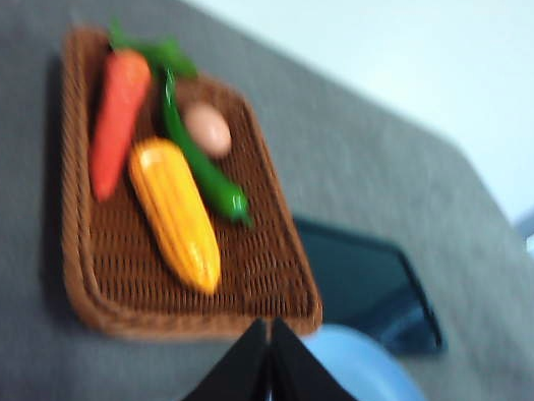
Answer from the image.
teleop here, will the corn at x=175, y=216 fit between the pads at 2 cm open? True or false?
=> false
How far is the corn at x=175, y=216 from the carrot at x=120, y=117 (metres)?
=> 0.10 m
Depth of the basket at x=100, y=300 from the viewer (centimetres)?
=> 25 cm
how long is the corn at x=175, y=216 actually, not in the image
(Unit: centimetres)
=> 14 cm
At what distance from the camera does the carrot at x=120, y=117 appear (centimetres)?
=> 38 cm
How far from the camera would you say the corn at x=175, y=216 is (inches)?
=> 14 in
